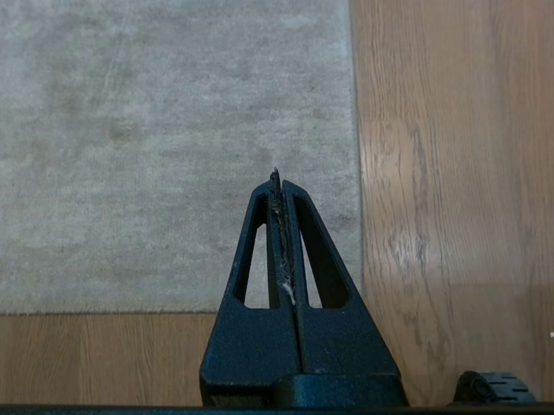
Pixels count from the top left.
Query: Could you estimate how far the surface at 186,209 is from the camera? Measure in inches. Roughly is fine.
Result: Around 26in.
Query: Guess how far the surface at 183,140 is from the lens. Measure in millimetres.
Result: About 682mm from the camera.
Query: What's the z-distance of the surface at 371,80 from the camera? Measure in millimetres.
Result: It's about 719mm away.
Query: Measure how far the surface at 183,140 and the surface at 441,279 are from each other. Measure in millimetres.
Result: Straight line: 519mm.
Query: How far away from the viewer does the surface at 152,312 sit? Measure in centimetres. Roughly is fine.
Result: Somewhere near 63cm.
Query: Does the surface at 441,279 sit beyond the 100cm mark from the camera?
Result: no
